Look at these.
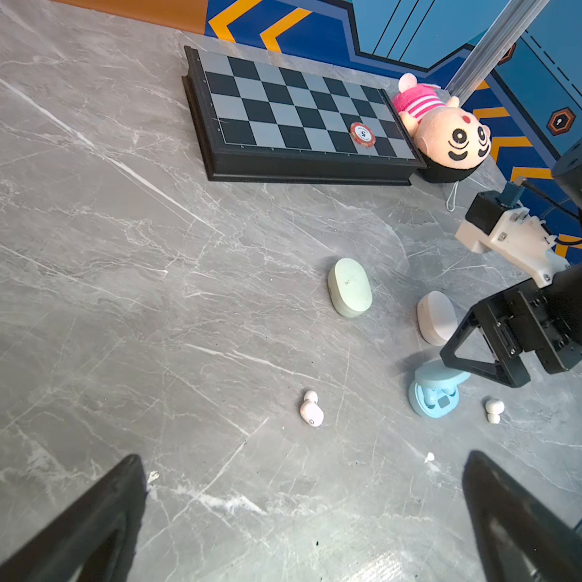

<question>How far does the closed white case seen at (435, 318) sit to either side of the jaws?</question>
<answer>15.2 centimeters right</answer>
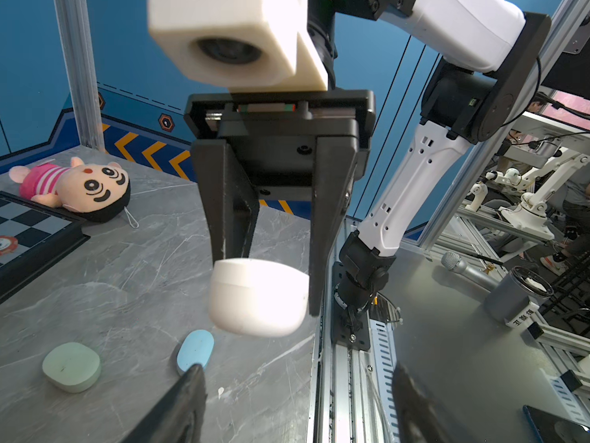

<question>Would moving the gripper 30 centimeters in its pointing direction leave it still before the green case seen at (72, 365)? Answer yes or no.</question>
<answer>no</answer>
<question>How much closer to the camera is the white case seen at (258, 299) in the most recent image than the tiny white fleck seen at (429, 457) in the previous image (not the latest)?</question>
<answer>22.3 centimeters</answer>
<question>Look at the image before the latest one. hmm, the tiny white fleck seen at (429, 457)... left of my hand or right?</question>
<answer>right</answer>
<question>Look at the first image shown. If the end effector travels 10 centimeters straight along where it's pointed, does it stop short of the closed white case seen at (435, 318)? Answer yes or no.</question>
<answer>yes</answer>
